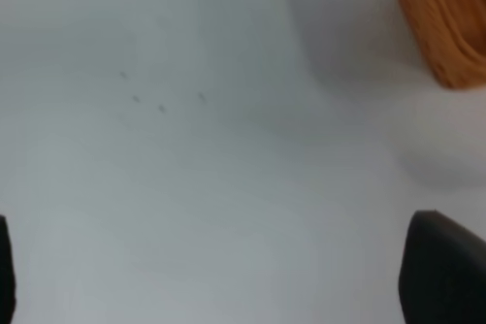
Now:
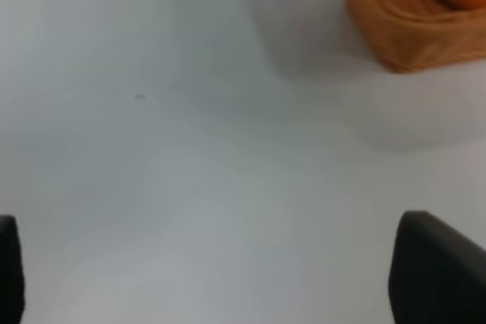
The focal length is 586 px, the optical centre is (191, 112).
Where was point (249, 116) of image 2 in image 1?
[287, 137]
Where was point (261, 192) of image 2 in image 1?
[299, 232]
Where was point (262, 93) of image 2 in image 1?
[301, 108]
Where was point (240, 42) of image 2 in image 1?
[276, 39]
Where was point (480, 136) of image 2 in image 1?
out of view
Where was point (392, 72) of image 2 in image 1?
[447, 89]
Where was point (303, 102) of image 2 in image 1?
[346, 122]
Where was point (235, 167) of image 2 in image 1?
[271, 200]
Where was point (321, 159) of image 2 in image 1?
[365, 195]
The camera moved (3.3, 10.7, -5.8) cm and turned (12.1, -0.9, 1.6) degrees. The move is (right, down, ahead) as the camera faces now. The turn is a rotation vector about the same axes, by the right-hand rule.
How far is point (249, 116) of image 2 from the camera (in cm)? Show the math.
In image 1: (287, 137)
Lens distortion: small
Without the rotation = (287, 137) rotated by (-12.1, 0.9, -1.6) degrees = (302, 261)
Disparity in y = 261 − 116 = 145 px
Pixels from centre = 261 − 112 = 149 px
Depth = (focal length × move down − pixels from centre × move ahead) ÷ disparity = (586 × 10.7 − 149 × (-5.8)) ÷ 145 = (6270.2 − (-864.2)) ÷ 145 = 7134.4 ÷ 145 = 49.2 cm
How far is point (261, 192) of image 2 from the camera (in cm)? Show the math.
In image 1: (299, 232)
Lens distortion: small
Without the rotation = (299, 232) rotated by (-12.1, 0.9, -1.6) degrees = (322, 366)
Disparity in y = 366 − 192 = 174 px
Pixels from centre = 366 − 112 = 254 px
Depth = (focal length × move down − pixels from centre × move ahead) ÷ disparity = (586 × 10.7 − 254 × (-5.8)) ÷ 174 = (6270.2 − (-1473.2)) ÷ 174 = 7743.4 ÷ 174 = 44.5 cm
